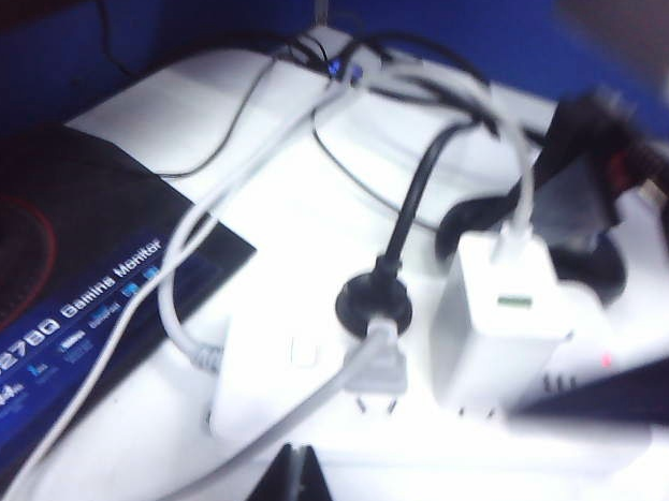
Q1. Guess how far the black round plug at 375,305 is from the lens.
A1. 21.2 centimetres

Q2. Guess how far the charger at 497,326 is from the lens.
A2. 15.9 centimetres

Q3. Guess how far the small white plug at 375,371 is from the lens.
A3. 20.5 centimetres

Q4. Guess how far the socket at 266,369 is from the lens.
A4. 21.0 centimetres

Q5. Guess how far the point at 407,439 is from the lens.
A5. 19.5 centimetres

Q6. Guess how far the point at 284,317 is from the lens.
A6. 23.0 centimetres

